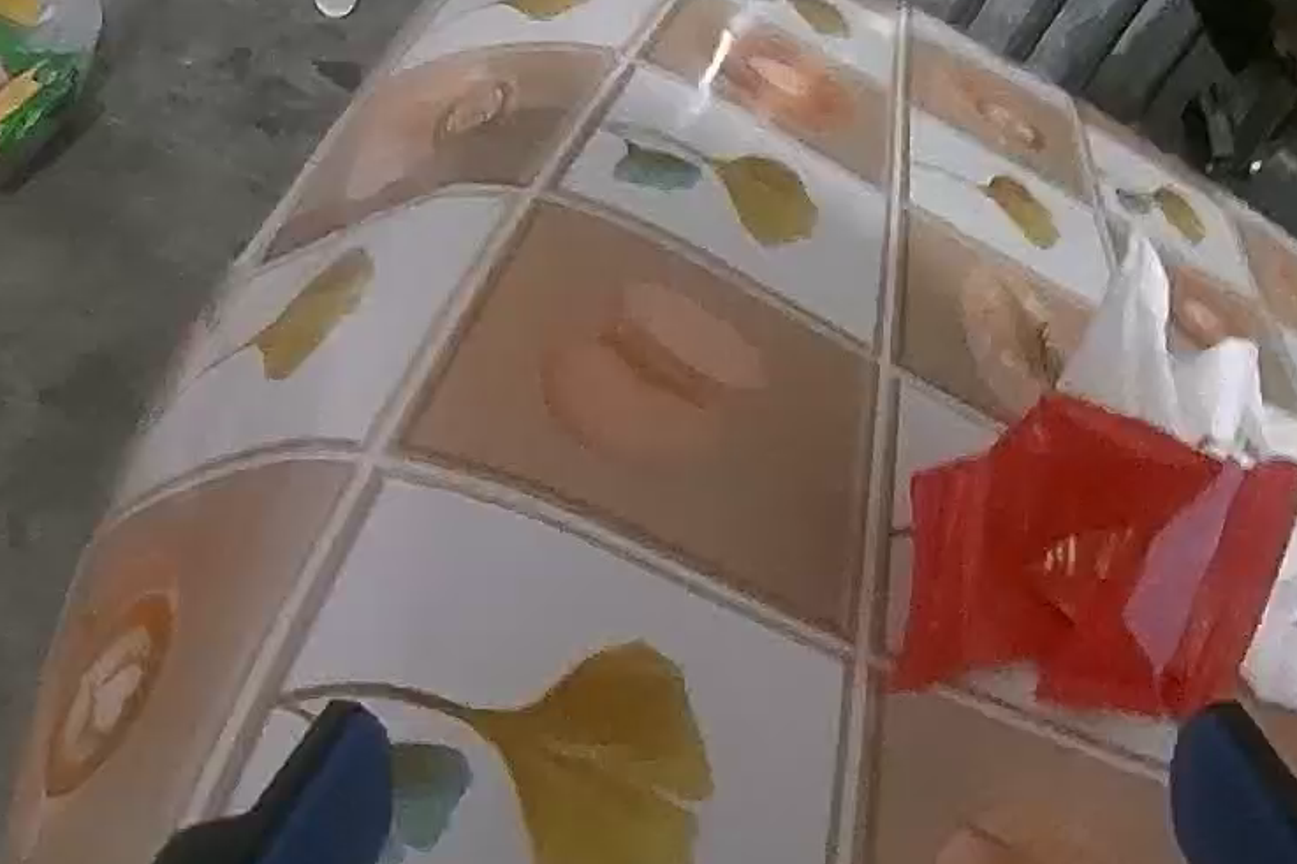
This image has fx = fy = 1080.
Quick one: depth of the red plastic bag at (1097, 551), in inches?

approx. 8.5 inches

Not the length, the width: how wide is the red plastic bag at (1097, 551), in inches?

approx. 2.5 inches

